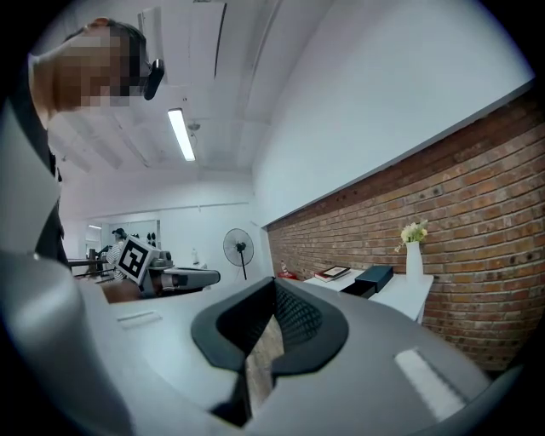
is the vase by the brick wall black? no, it's white
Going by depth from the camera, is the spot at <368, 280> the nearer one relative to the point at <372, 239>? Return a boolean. true
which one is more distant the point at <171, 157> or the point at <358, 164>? the point at <171, 157>
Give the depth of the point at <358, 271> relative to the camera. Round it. about 0.9 m
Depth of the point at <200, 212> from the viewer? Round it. about 2.9 m
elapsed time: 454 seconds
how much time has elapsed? 454 seconds
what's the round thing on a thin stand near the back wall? a standing fan
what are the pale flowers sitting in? the pale flowers are in a white vase.
